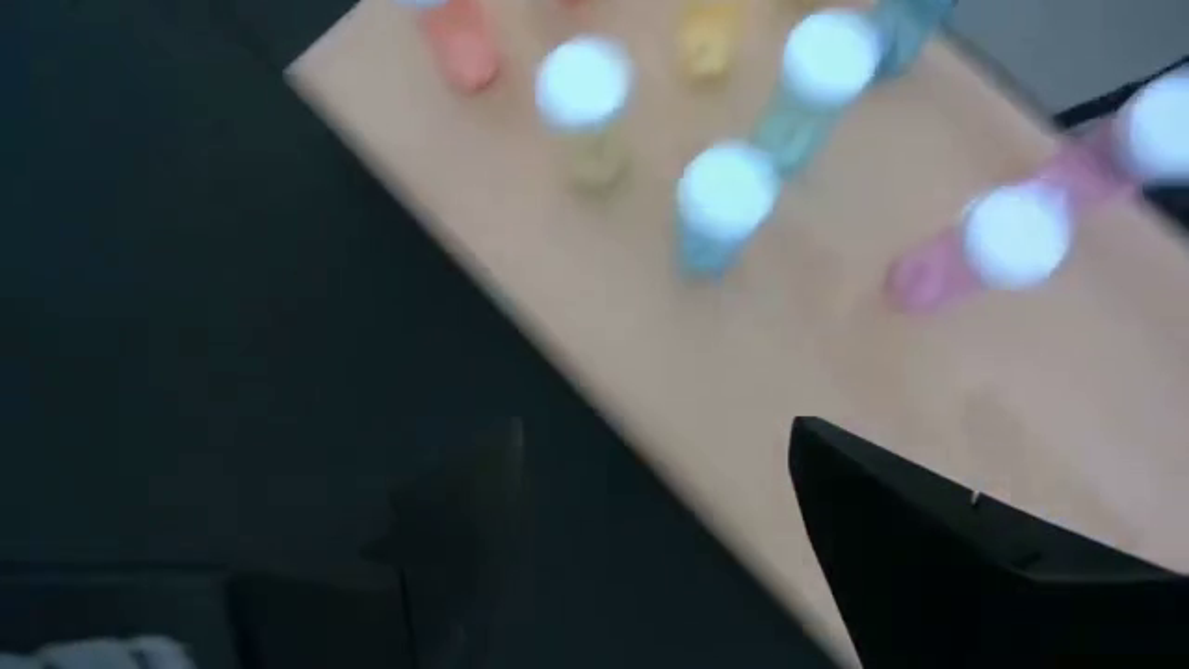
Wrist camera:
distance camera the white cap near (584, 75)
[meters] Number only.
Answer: 0.18
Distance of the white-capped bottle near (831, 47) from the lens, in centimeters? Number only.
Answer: 17
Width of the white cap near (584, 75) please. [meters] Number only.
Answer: 0.03
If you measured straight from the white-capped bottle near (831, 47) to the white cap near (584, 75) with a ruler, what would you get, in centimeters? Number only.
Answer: 7
